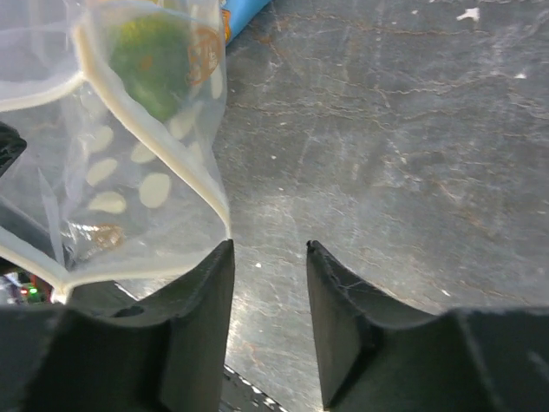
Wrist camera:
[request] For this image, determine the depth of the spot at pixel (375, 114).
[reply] The camera is separated from the spot at pixel (375, 114) by 23 centimetres.
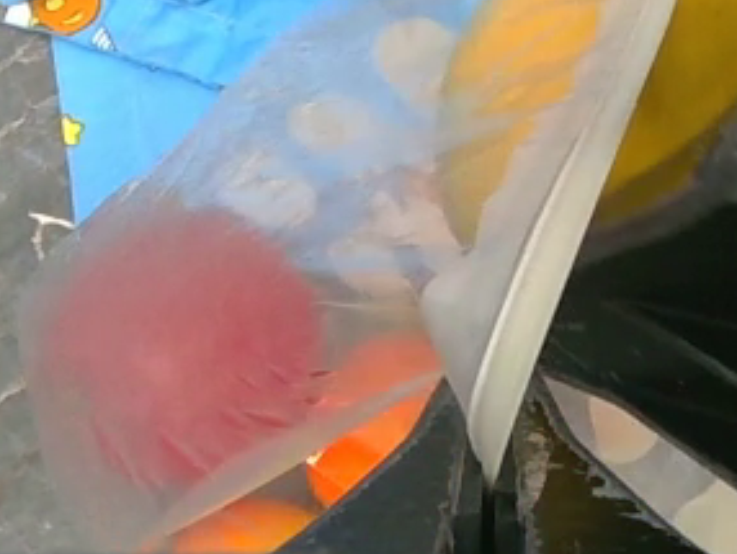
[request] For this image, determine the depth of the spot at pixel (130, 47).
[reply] The camera is separated from the spot at pixel (130, 47) by 38 centimetres.
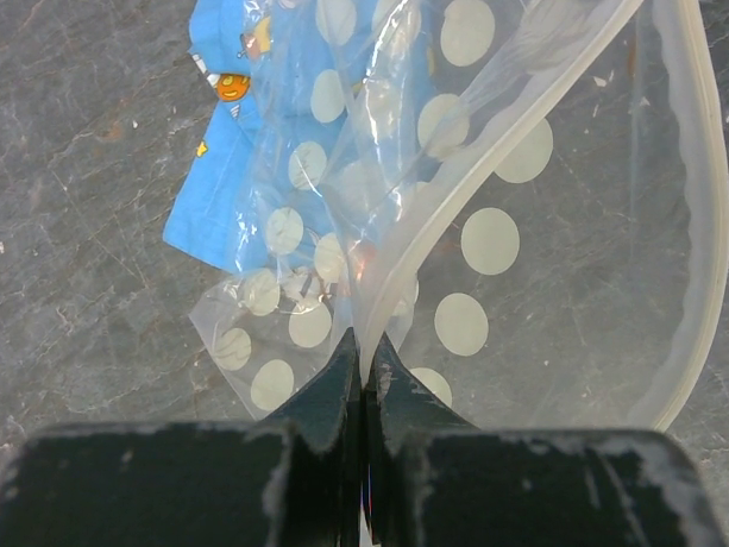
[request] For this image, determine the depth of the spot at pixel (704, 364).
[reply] The camera is separated from the spot at pixel (704, 364) by 24 centimetres.
